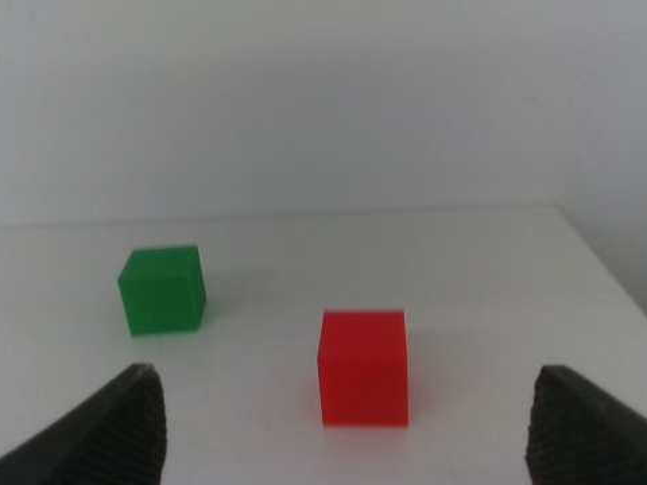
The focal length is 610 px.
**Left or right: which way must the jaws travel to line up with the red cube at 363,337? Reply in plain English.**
Compared with the jaws, the red cube at 363,337 is off to the right.

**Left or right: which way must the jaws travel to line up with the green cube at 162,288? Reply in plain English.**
Compared with the jaws, the green cube at 162,288 is off to the left.

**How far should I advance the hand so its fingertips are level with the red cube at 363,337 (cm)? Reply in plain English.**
Along the tool axis, the red cube at 363,337 sits beyond the tool tip by 21.2 centimeters.

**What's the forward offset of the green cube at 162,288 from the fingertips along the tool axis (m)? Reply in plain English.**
Depth-wise, along the approach, the green cube at 162,288 lies in front of the fingers by 0.306 meters.

